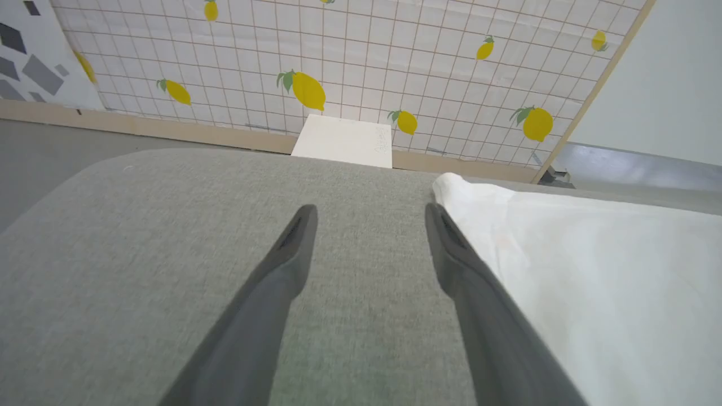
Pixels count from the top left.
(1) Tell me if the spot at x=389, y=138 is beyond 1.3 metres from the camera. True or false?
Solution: false
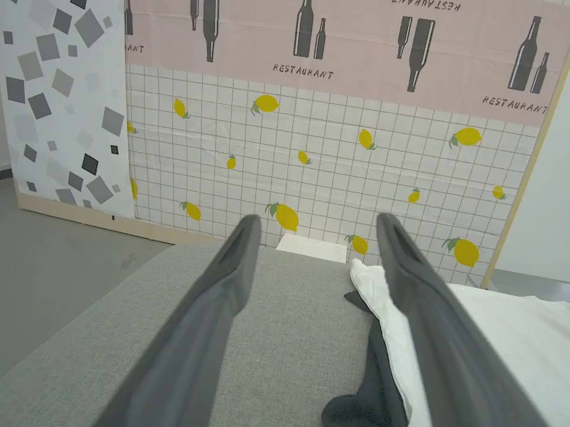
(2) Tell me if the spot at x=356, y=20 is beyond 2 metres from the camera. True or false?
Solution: false
